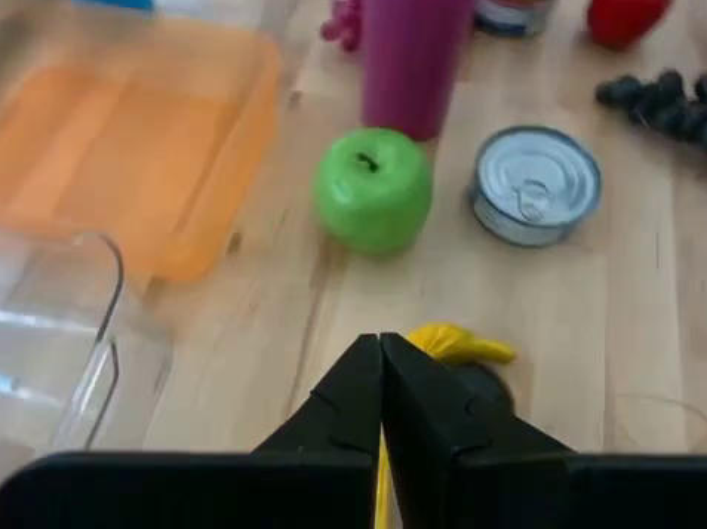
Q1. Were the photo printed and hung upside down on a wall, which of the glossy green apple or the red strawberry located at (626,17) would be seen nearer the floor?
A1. the red strawberry

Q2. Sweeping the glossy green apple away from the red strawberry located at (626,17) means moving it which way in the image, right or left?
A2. left

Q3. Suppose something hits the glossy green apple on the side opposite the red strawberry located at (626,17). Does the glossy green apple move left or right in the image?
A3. right

